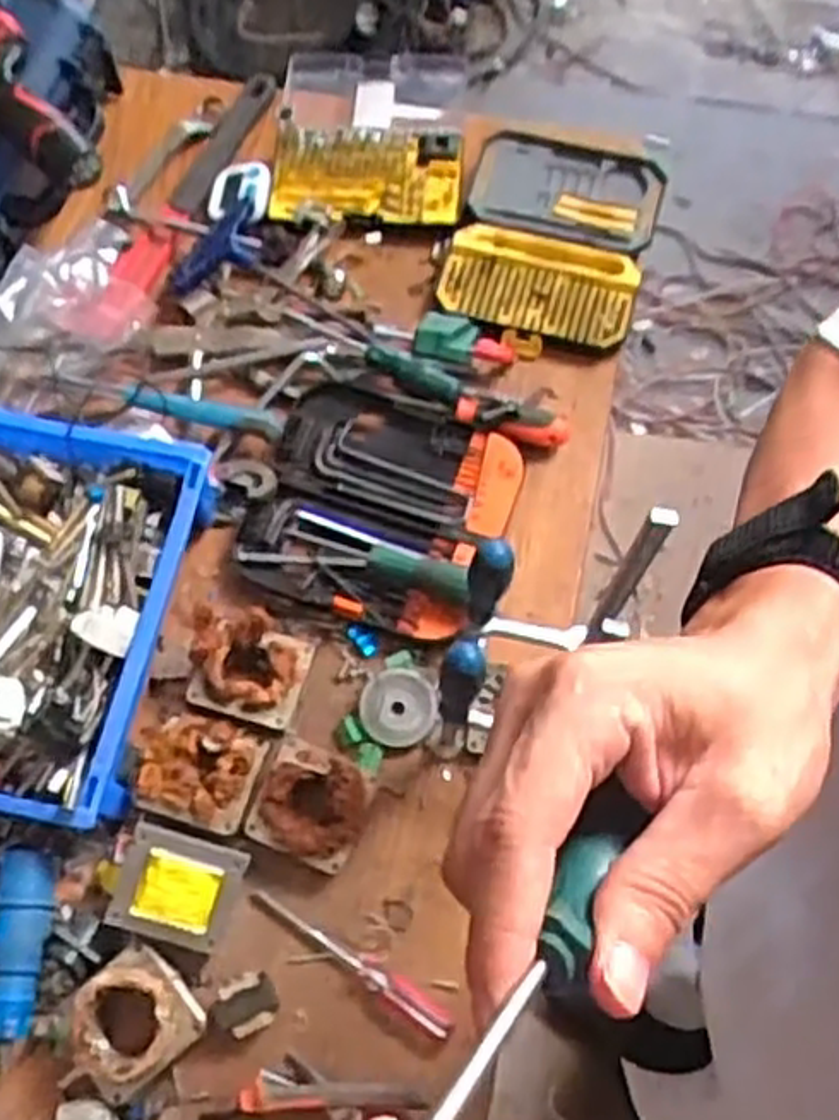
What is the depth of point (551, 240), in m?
1.062
